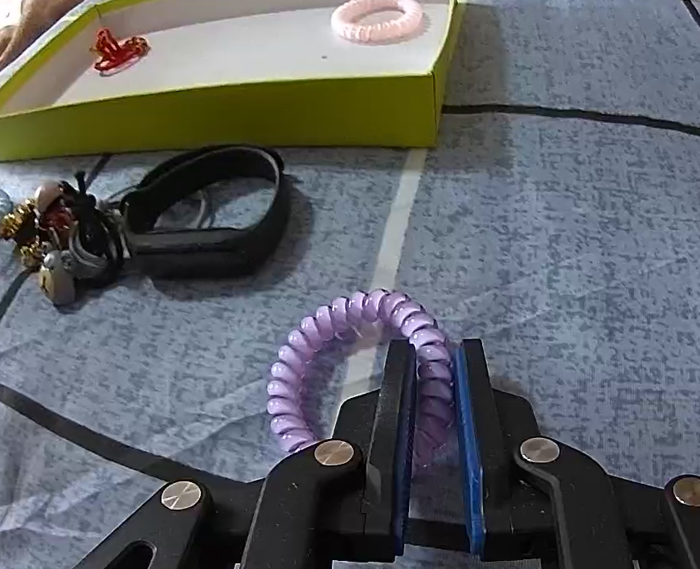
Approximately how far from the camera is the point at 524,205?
15.9 cm

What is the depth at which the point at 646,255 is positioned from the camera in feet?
0.45

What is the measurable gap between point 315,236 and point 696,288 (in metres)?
0.13

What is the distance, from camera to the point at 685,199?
14.6 centimetres

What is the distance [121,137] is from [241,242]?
10.7cm

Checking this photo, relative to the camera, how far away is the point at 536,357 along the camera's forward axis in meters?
0.13

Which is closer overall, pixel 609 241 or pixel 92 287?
pixel 609 241

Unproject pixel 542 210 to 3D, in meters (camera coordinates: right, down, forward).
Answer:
(0.064, -0.025, 0.156)

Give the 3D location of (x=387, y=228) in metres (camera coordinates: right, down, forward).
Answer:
(0.013, -0.019, 0.164)

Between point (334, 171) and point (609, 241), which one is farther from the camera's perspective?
point (334, 171)

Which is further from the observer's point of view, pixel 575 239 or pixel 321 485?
pixel 575 239

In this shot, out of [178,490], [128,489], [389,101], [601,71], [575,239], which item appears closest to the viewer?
[178,490]

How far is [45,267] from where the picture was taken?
0.16m

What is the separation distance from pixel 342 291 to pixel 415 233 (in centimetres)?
3.1

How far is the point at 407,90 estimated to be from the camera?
6.40 inches

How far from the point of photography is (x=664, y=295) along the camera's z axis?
0.13m

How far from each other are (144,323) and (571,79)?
0.21 m

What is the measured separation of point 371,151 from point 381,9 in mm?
130

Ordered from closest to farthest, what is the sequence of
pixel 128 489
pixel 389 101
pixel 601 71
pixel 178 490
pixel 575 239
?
pixel 178 490 → pixel 128 489 → pixel 575 239 → pixel 389 101 → pixel 601 71

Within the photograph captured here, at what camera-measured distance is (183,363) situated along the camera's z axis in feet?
0.48

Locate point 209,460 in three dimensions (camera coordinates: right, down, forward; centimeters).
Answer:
(-4.0, 4.9, 12.7)

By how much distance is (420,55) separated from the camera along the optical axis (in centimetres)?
22.3

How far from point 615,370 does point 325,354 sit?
0.266ft
